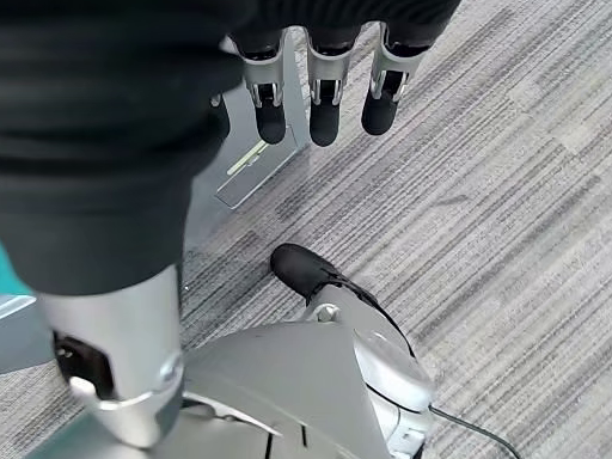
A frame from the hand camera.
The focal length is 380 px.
Let me know the depth of the spot at (335, 91). No need to be exact. 157 mm
I'd like to know the distance between the spot at (85, 316) and the spot at (335, 91). No need to be exact. 127 mm
How far from the camera would you say the spot at (67, 343) is? No need to be exact. 71 mm
Give me the difference in range between the spot at (298, 197) and the spot at (85, 316), the first being farther. No need to be exact. 511 mm
Estimate the distance between the camera and the spot at (282, 239). No need to be exact. 571 mm
Give me the depth of the spot at (538, 329). No need to be exact. 539 mm
How far off is the spot at (527, 427) from whoever took this picture? No need to be exact. 525 mm
Q: distance between the spot at (527, 427) and the spot at (282, 239)? No need to be exact. 429 mm
